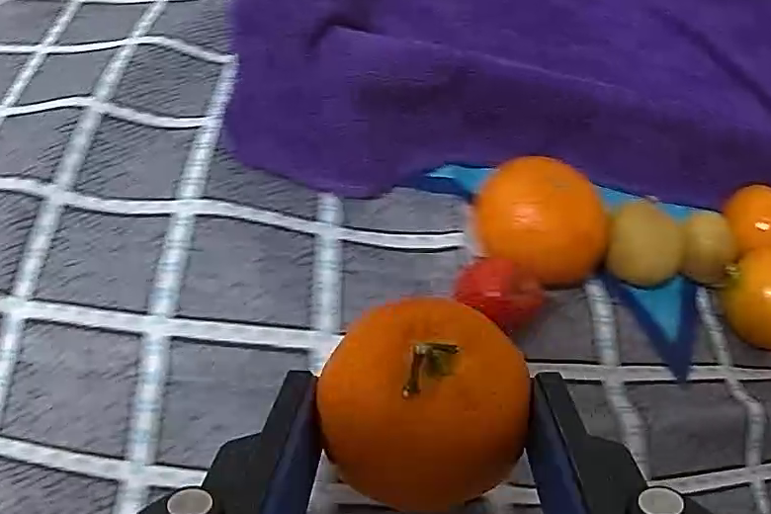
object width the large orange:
37 mm
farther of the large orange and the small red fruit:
the small red fruit
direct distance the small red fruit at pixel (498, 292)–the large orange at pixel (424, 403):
62 mm
